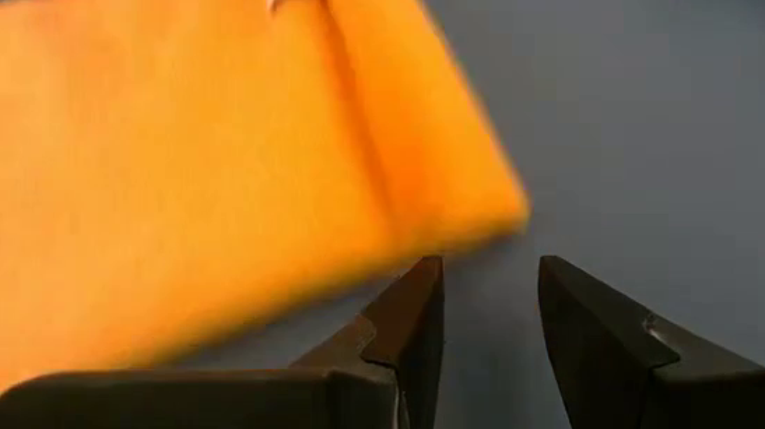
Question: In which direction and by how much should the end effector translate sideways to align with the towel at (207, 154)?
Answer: 3.5 inches to the left

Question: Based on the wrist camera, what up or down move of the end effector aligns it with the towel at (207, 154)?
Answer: 0.8 inches up

